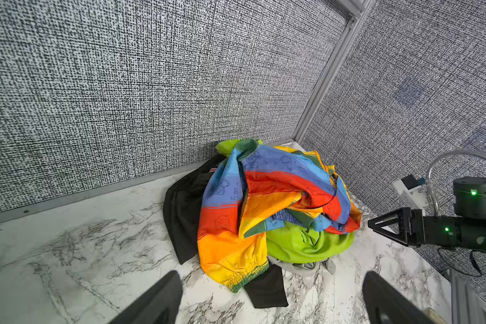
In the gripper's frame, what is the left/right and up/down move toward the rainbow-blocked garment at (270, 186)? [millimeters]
4 millimeters right, then 104 millimeters down

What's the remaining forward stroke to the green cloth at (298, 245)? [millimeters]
216 millimeters

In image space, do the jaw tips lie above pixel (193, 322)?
yes

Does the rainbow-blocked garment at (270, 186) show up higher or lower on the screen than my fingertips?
higher

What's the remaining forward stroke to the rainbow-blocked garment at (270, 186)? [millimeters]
261 millimeters

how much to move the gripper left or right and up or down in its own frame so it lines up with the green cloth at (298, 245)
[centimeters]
6 centimeters right, then 21 centimeters down

